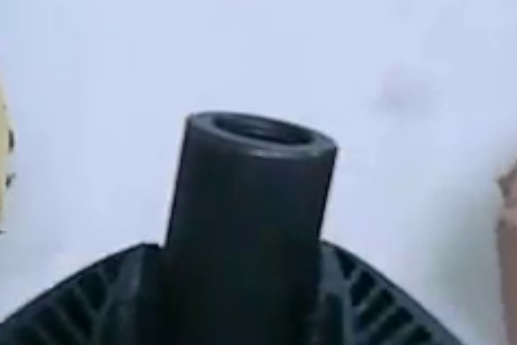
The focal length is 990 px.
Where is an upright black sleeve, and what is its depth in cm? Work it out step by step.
Position in the image: (245, 256)
Opposite edges: (162, 262), (316, 286)
Span in the image = sqrt((316 - 162)^2 + (286 - 262)^2) = 156 px
Actual span: about 1.9 cm
Depth = focal length * actual span / span in the image = 990 * 1.9 / 156 = 12.1 cm
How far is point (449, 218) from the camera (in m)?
0.221
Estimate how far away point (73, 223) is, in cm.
24.3
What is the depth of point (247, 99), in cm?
26.9
